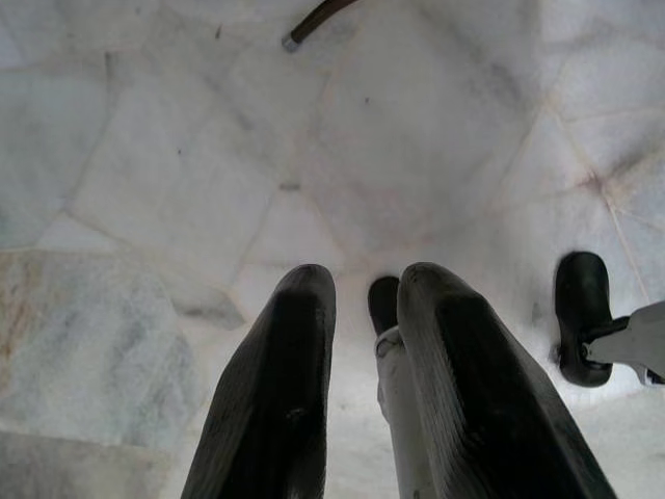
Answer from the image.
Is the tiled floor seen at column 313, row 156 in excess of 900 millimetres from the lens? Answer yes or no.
no
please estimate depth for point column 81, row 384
Estimated at 71.8 centimetres.
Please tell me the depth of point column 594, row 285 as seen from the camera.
59.9 centimetres, roughly.
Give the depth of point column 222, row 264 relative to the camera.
It's 69.0 centimetres away.
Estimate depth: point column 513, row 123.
Estimated at 64.0 centimetres.
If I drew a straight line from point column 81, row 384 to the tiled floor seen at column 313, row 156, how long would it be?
Somewhere around 55.2 centimetres.
